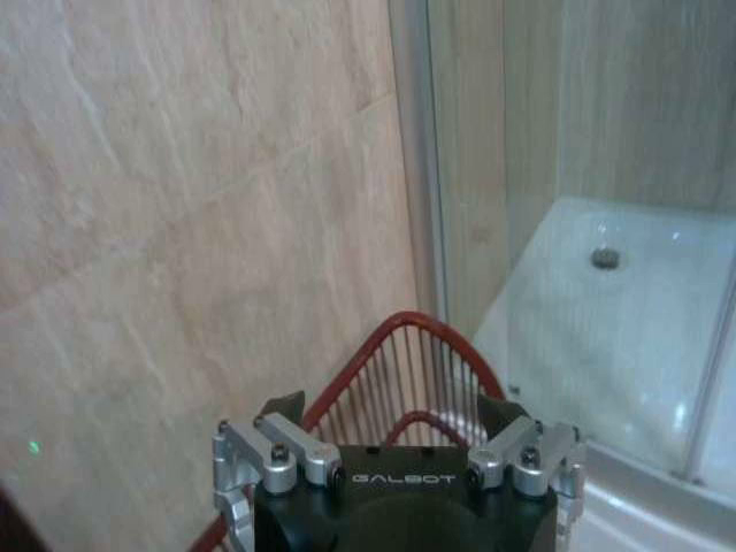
viewer distance to pixel (625, 420) (cm) ... 50.4
distance camera to pixel (441, 219) (cm) ... 55.2
pixel (138, 269) distance from viewpoint (cm) ... 29.9
shallower of pixel (550, 170) and pixel (173, 504) ... pixel (173, 504)
camera depth of pixel (298, 307) (cm) ... 43.3
direct distance pixel (550, 170)–pixel (441, 219) (cm) ... 15.7
